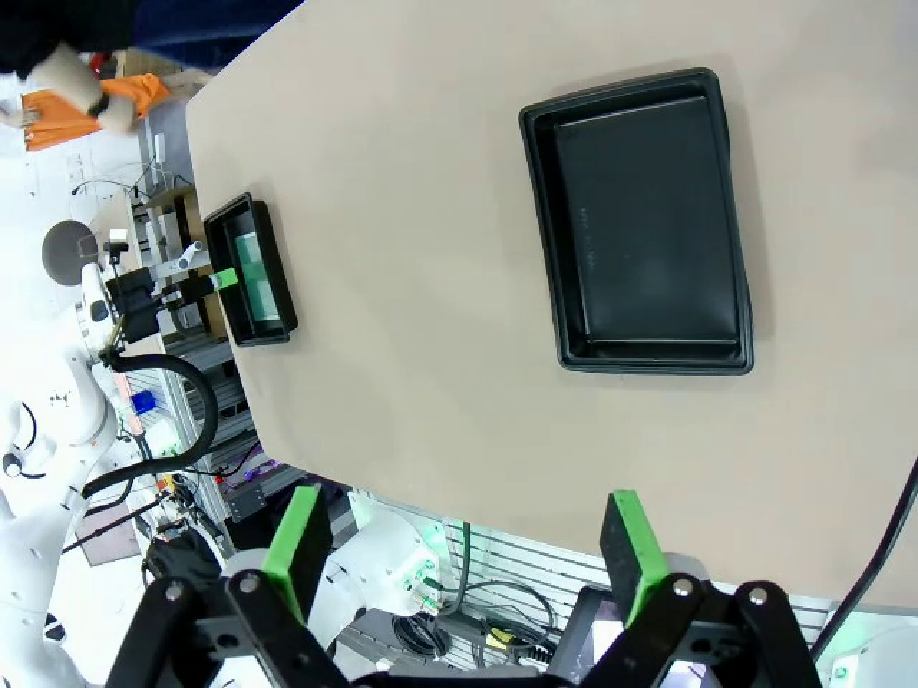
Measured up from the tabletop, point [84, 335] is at 24.0 cm.
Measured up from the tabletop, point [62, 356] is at 27.6 cm.
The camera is 34.7 cm above the tabletop.
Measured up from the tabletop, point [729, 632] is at 27.3 cm.
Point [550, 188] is 2.2 cm above the tabletop.
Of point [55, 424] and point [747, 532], point [55, 424] is higher.
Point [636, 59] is 0.0 cm above the tabletop.
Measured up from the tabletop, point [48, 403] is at 31.3 cm.
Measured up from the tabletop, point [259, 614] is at 32.5 cm.
